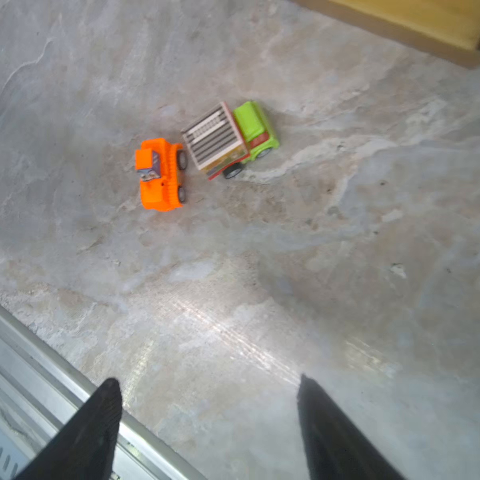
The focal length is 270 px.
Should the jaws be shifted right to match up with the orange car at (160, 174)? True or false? False.
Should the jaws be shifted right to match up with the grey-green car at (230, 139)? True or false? True.
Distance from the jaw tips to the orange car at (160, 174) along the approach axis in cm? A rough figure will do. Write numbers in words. Eleven centimetres.
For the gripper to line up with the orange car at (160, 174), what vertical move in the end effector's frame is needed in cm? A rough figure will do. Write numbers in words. Four centimetres up.
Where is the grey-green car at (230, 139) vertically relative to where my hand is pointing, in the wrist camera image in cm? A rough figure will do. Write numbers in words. Seven centimetres up.
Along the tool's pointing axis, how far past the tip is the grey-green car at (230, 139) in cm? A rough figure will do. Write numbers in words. Nine centimetres.
